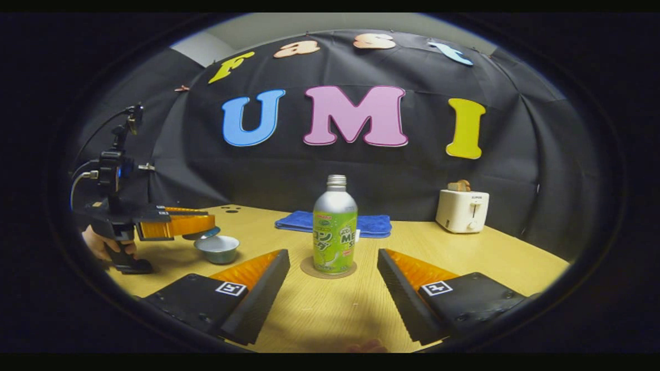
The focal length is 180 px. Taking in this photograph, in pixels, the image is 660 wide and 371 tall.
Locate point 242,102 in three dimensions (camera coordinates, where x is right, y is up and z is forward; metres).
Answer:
(-0.368, 0.396, 0.598)

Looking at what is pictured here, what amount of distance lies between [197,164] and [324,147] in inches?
23.78

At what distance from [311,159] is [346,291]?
1.643ft

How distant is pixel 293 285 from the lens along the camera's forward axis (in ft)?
0.704

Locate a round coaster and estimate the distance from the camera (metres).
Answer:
(333, 276), 0.244 metres

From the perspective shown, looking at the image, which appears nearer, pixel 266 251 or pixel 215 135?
pixel 266 251

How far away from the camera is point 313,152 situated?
2.001ft

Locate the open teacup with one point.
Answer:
(217, 248)

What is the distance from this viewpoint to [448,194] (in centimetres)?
46.1

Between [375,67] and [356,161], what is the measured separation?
423mm

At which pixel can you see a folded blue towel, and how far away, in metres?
(299, 222), 0.508 metres

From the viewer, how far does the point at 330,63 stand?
0.527 meters

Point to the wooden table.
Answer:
(477,261)

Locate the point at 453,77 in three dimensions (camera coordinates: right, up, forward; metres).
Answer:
(0.475, 0.481, 0.431)

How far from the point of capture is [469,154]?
0.466m

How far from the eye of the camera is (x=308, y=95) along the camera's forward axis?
22.24 inches

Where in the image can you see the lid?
(201,234)

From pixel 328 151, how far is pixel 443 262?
19.92 inches

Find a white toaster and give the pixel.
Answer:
[462,211]

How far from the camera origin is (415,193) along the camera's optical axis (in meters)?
0.560

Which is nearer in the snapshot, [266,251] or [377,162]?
[266,251]

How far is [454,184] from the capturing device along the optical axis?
454 mm

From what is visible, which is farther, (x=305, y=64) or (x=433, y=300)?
(x=305, y=64)
